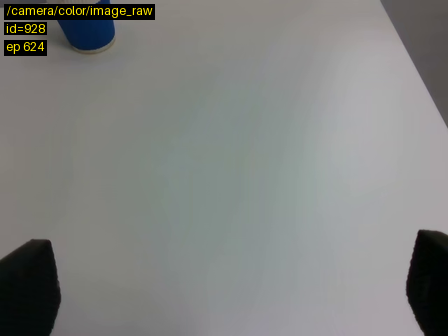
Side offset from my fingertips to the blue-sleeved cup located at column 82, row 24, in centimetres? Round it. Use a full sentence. Lining my fingers up with the blue-sleeved cup located at column 82, row 24 takes a sideways move of 16 cm to the left.
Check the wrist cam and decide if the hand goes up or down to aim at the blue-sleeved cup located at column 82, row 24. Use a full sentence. Judging by the wrist camera, the tool tip reaches alignment with the blue-sleeved cup located at column 82, row 24 by moving up.
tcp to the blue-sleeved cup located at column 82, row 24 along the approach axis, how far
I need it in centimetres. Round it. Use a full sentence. The fingertips would come level with the blue-sleeved cup located at column 82, row 24 after a forward move of 40 cm.
